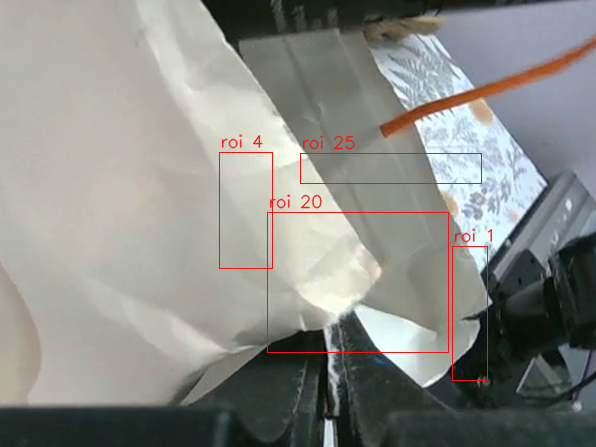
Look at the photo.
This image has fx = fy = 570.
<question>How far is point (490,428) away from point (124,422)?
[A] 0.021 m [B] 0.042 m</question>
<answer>[A]</answer>
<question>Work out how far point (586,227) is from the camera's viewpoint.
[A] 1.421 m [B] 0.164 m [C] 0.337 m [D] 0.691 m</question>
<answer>[D]</answer>
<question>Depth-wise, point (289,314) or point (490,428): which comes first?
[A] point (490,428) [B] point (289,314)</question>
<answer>[A]</answer>
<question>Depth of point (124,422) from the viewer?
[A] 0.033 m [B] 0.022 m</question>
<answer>[A]</answer>
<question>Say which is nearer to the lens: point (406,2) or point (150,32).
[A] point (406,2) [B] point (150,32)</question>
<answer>[B]</answer>
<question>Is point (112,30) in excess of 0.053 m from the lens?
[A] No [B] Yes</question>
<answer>[B]</answer>
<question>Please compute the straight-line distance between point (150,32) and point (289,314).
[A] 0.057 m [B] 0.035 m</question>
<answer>[A]</answer>
